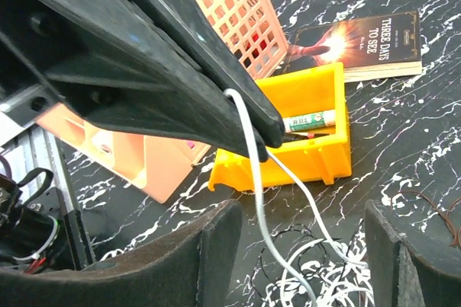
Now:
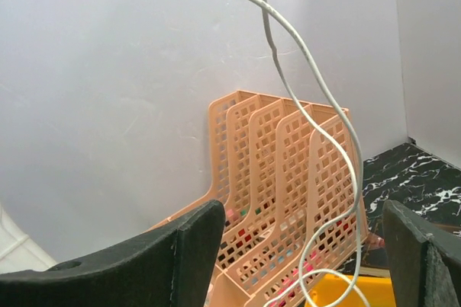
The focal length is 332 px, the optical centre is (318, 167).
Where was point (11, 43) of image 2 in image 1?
out of view
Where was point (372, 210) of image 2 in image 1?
[292, 24]
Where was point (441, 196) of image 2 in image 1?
out of view
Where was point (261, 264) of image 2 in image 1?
hidden
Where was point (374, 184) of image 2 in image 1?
out of view
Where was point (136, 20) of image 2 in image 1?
out of view
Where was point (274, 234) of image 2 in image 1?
hidden
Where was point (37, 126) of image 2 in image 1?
out of view
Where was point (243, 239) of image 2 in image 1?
hidden
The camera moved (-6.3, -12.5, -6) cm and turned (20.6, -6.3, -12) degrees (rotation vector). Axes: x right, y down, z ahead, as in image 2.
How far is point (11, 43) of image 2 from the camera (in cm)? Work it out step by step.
In image 1: out of view, so can't triangulate
Estimated depth ~ 54.1 cm
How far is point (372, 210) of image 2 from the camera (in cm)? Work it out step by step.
In image 1: (292, 24)
Lens distortion: small
Without the rotation = (292, 24) rotated by (-20.6, 6.3, 12) degrees = (345, 152)
Disparity in y = 152 - 210 = -58 px
Pixels from centre = 152 - 167 = -15 px
Depth = (focal length * move down - pixels from centre * move ahead) / disparity = (332 * (-12.5) - (-15) * (-6)) / (-58) = (-4150 - 90) / (-58) = -4240 / (-58) = 73.1 cm
